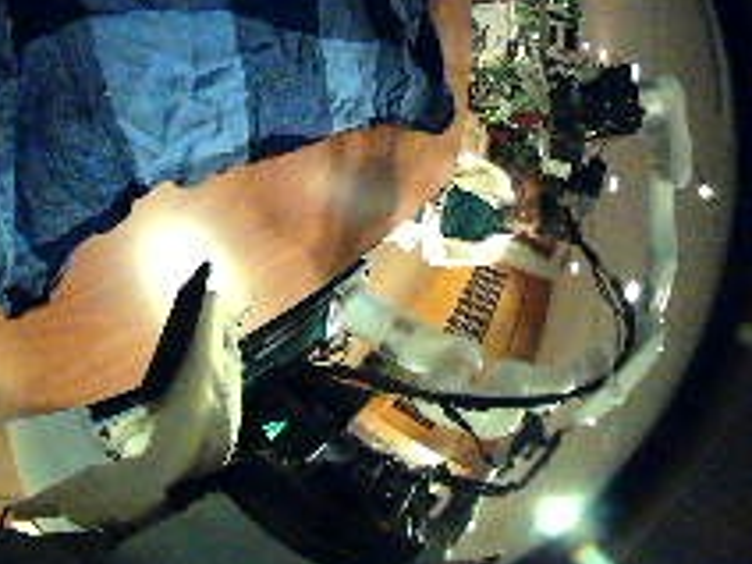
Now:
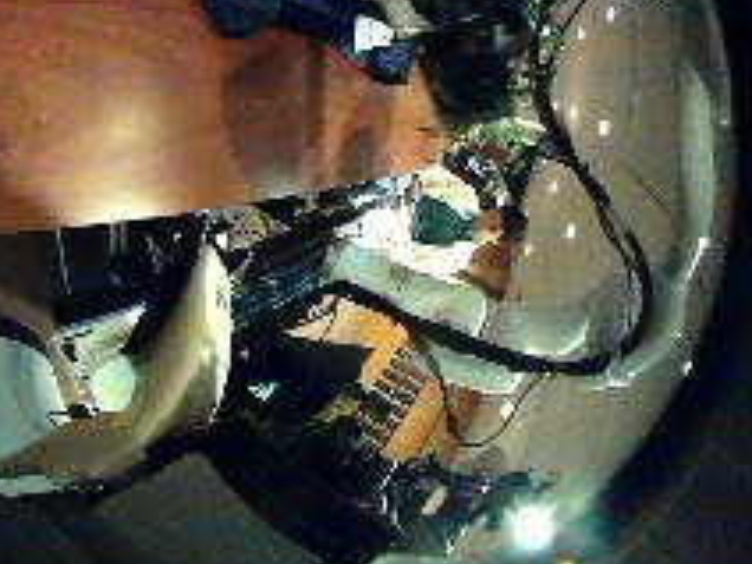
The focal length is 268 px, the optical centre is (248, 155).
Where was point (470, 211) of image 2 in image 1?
[501, 199]
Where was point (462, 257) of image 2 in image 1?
[496, 250]
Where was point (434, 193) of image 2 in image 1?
[465, 183]
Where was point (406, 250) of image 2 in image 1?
[437, 247]
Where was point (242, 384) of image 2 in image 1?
[256, 424]
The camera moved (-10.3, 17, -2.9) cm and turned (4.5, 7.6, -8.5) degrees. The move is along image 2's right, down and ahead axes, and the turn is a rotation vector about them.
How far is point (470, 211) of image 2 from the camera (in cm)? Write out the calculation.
Same point in image 1: (501, 199)
Lens distortion: too large to triangulate
Depth ≈ 106.9 cm
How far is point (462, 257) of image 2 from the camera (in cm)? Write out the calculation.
Same point in image 1: (496, 250)
Lens distortion: too large to triangulate
Depth ≈ 102.7 cm
